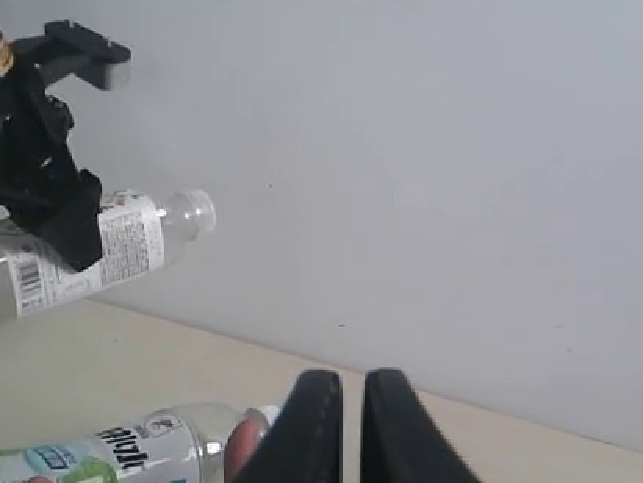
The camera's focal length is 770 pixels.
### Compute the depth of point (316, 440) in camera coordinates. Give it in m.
0.094

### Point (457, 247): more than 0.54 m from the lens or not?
yes

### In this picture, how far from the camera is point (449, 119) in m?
0.663

